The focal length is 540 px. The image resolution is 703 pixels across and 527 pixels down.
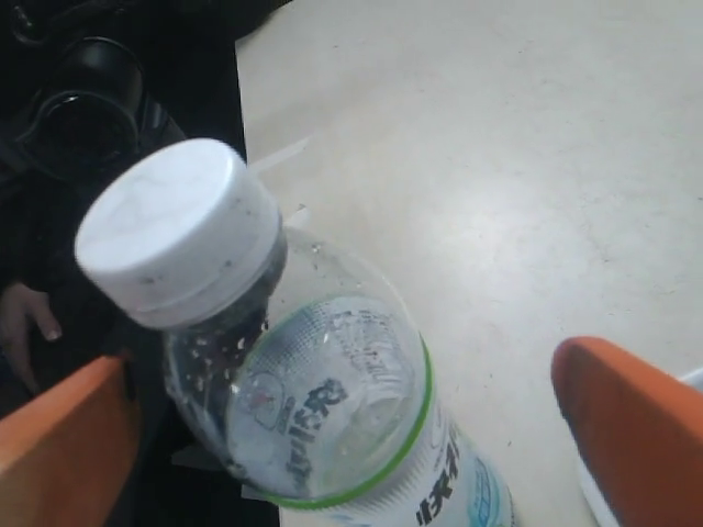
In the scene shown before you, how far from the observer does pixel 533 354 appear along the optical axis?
312 mm

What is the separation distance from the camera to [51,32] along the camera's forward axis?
1.192 feet

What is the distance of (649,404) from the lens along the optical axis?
91 mm

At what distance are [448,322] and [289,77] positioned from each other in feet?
1.539

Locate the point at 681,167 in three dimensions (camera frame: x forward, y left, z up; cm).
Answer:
(35.5, -21.6, 4.8)

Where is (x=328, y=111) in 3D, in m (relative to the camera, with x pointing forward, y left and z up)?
(0.605, 0.023, 0.146)

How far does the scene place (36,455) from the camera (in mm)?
85

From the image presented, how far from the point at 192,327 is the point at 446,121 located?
0.418m

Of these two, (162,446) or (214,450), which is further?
(162,446)

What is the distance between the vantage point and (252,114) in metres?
0.684

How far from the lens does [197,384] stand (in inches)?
5.42

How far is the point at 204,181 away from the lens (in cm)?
11.8

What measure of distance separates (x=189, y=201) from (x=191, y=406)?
0.195 ft

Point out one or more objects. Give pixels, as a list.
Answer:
- water bottle [331,407]

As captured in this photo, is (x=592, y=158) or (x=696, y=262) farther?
(x=592, y=158)

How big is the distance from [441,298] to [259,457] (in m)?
0.238

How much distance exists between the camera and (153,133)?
440 mm

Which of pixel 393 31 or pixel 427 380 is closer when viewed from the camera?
pixel 427 380
